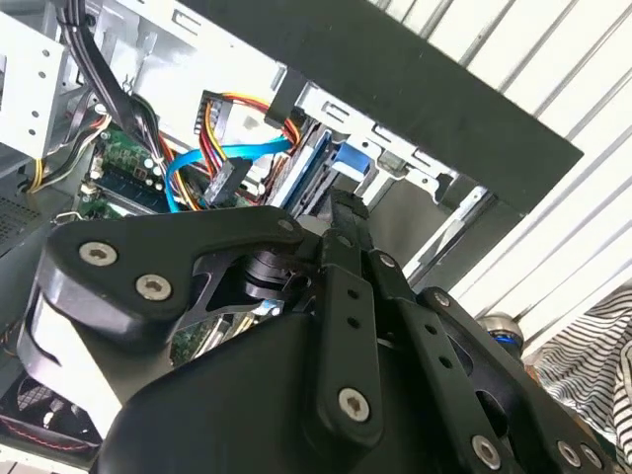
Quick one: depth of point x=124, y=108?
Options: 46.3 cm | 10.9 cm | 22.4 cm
22.4 cm
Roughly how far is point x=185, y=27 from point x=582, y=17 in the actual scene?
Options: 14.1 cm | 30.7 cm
30.7 cm
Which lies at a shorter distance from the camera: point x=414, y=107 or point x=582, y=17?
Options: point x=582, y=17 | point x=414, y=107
point x=414, y=107
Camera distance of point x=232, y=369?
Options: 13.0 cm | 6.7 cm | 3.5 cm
6.7 cm
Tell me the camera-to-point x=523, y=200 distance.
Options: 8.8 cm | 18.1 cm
18.1 cm
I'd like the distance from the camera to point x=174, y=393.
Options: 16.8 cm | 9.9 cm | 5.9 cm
5.9 cm
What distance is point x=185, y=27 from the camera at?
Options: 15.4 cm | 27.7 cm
15.4 cm
